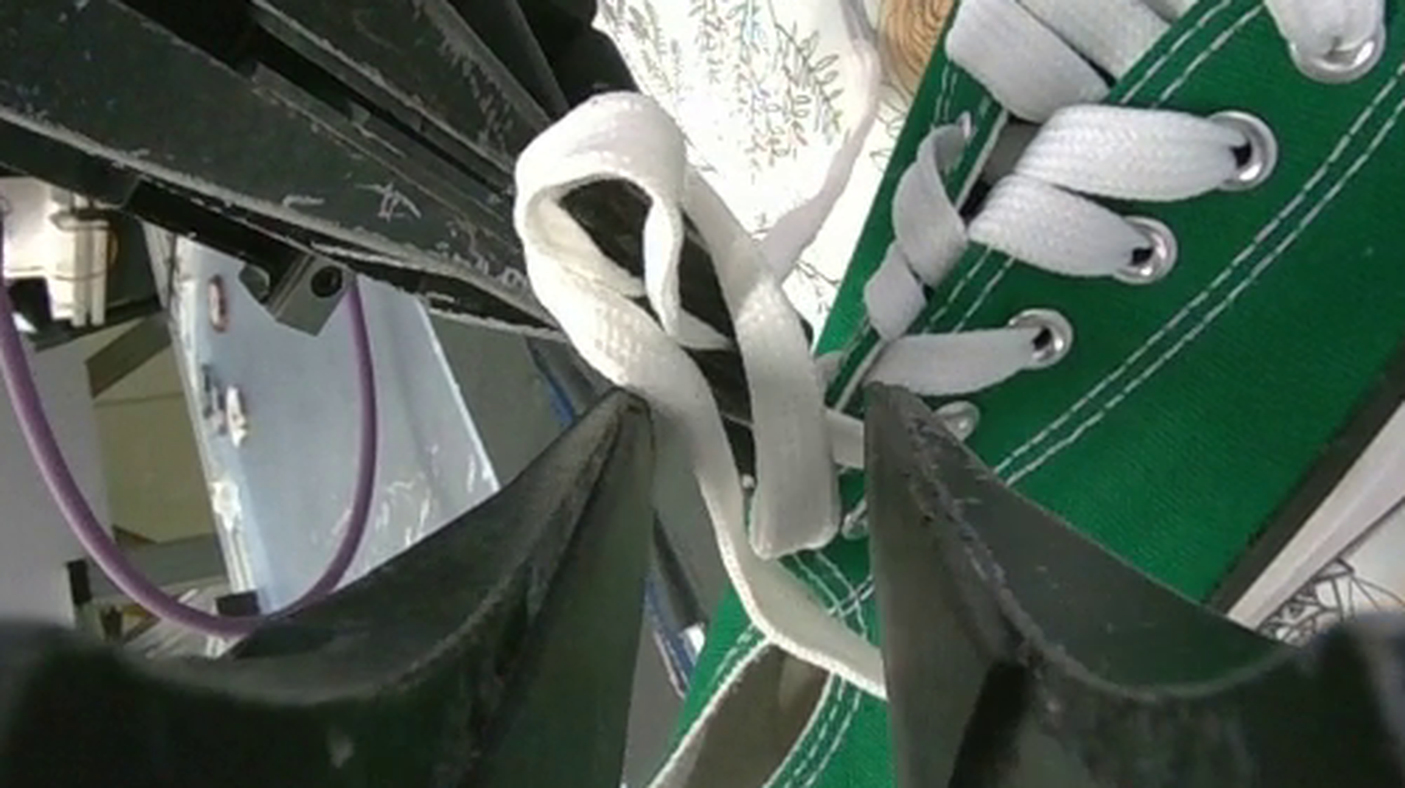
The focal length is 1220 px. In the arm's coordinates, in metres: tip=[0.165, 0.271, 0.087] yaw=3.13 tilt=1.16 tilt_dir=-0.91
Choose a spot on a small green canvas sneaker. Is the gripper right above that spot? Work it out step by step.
Small green canvas sneaker: at (1358, 18)
Spot straight below the gripper: (1178, 343)
Offset right in the image ≈ 0.052 m
Offset up in the image ≈ 0.045 m
Image right, in the arm's axes = (cos(yaw), sin(yaw)) = (cos(3.13), sin(3.13)) = (-1.000, 0.012)
Image up, in the arm's axes = (-sin(yaw), cos(yaw)) = (-0.012, -1.000)
Move = offset right × image right + offset up × image up = 0.052 × (-1.000, 0.012) + 0.045 × (-0.012, -1.000) = (-0.053, -0.044) m
Target = tip + move = (0.165, 0.271) + (-0.053, -0.044) = (0.112, 0.227) m
Length of the move = √((-0.053)² + (-0.044)²) = 0.069 m
Lined up (within 0.02 m)? 0.069 ≥ 0.02, so no
